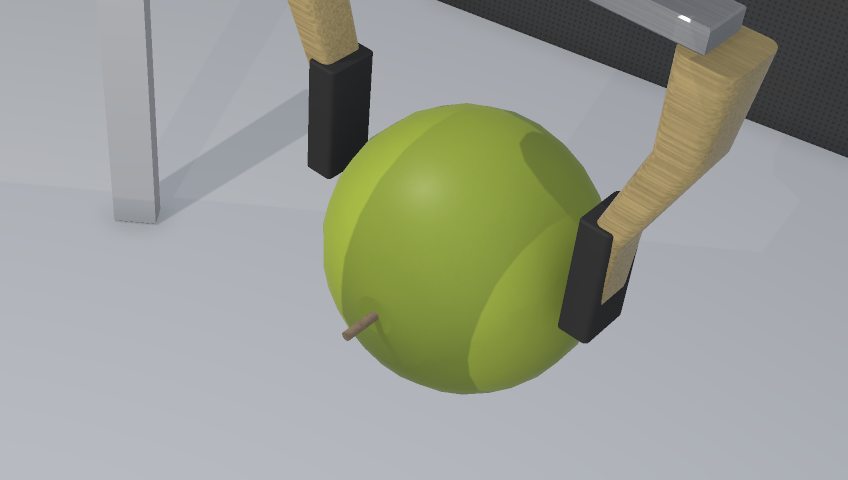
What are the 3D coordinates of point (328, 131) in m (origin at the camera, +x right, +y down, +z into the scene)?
(-0.024, -0.028, 0.322)

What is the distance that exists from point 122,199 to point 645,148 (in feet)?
2.945

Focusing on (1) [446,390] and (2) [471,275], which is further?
(1) [446,390]

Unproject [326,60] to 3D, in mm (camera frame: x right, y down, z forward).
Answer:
(-24, -45, 312)

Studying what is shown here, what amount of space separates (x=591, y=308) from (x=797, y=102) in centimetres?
204.8

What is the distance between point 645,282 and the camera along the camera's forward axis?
1.916 metres

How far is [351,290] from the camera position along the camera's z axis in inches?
12.22

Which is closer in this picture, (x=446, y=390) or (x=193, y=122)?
(x=446, y=390)

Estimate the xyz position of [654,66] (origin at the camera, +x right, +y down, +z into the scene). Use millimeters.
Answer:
(428, -322, 2334)

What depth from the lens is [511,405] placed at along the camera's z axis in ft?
5.564

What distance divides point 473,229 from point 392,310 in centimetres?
2.9

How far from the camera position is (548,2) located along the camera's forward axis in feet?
7.812

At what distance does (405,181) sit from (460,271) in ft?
0.084

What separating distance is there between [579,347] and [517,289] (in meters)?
1.520

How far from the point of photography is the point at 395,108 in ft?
7.249

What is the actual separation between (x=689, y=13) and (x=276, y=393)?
1479 mm

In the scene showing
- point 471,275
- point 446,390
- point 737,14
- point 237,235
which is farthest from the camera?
point 237,235

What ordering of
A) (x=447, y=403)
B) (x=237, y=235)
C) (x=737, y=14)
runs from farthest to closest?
(x=237, y=235) → (x=447, y=403) → (x=737, y=14)

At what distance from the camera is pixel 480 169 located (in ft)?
0.971

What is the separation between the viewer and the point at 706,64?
0.763 feet

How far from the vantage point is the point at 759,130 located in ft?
7.437

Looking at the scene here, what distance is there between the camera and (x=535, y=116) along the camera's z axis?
223.2 cm
